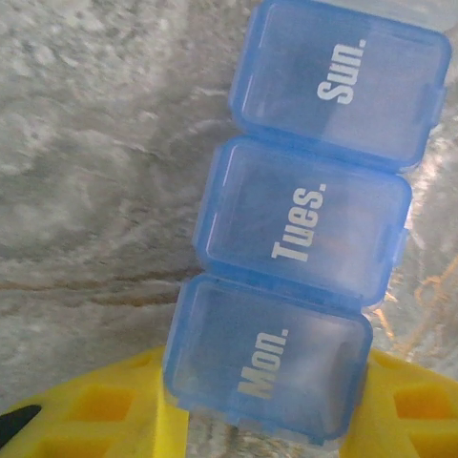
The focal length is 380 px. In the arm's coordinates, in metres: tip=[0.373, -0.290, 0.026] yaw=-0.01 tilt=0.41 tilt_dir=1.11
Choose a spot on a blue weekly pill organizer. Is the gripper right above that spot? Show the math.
Blue weekly pill organizer: at (303, 230)
Going straight down, the gripper lands at: (260, 370)
Error right in the picture ≈ 0.005 m
Error up in the picture ≈ 0.036 m
Picture right, in the arm's axes = (cos(yaw), sin(yaw)) = (cos(-0.01), sin(-0.01)) = (1.000, -0.010)
Picture up, in the arm's axes = (-sin(yaw), cos(yaw)) = (0.010, 1.000)
Move = error right × picture right + error up × picture up = 0.005 × (1.000, -0.010) + 0.036 × (0.010, 1.000) = (0.005, 0.036) m
New position = tip + move = (0.373, -0.290) + (0.005, 0.036) = (0.378, -0.254) m
Distance to move = √(0.005² + 0.036²) = 0.036 m
Lined up (within 0.02 m)? 0.036 ≥ 0.02, so no
